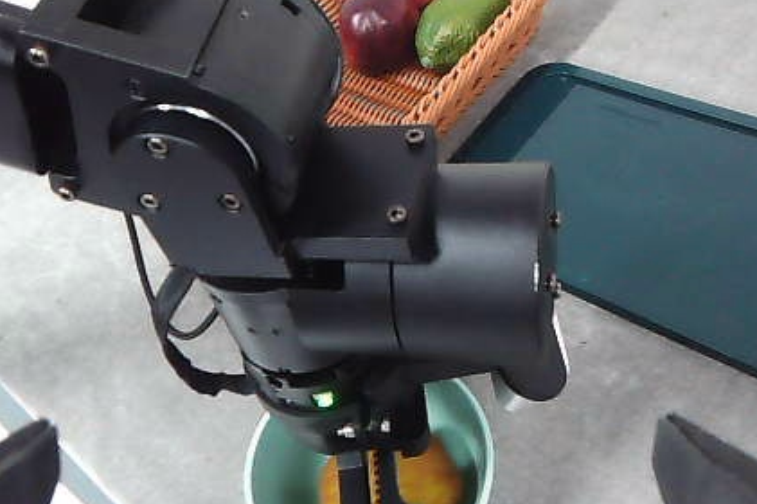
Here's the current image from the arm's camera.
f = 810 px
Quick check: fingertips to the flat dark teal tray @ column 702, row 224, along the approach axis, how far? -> 13 inches
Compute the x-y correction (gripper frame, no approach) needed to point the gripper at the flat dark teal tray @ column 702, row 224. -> 8 inches right, then 3 inches down
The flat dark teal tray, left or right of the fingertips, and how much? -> 8 inches right
